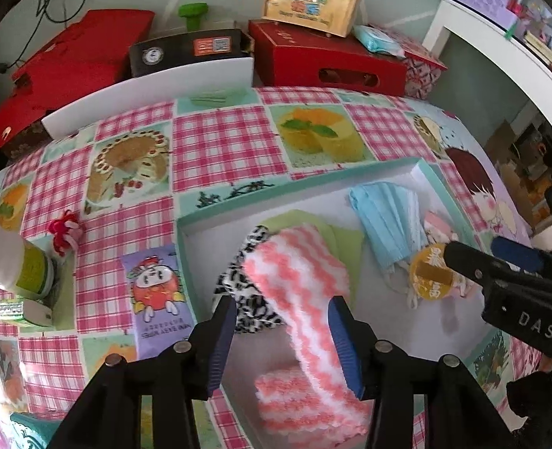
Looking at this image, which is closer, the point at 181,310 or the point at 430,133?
the point at 181,310

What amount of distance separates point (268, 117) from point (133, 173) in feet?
0.587

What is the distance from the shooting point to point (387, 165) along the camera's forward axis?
24.2 centimetres

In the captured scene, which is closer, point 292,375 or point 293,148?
point 292,375

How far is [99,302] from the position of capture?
166mm

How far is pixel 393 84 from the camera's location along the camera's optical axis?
1.428 ft

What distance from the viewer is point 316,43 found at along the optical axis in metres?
0.372

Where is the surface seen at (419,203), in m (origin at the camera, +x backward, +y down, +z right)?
(-0.251, -0.028, 0.174)

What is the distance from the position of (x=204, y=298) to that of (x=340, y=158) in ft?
0.696

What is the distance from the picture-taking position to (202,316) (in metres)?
0.161

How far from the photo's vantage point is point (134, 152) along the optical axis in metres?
0.244

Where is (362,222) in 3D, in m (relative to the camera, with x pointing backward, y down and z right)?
(-0.219, -0.003, 0.083)

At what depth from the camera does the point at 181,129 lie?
263 millimetres

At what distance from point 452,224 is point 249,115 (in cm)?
28.8

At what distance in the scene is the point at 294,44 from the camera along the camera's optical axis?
1.162 ft

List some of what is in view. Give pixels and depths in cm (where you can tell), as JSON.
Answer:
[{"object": "shallow teal-rimmed tray", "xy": [230, 223], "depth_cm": 21.1}, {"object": "black-and-white spotted cloth", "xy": [243, 289], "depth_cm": 14.6}, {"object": "checked tablecloth", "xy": [223, 145], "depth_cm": 25.8}, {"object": "pink-and-white fuzzy sock", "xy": [305, 285], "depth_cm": 13.6}, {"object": "white-capped bottle", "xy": [14, 260]}, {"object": "purple wipes packet", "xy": [157, 289], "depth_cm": 16.4}]

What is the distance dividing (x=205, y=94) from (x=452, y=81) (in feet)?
3.367
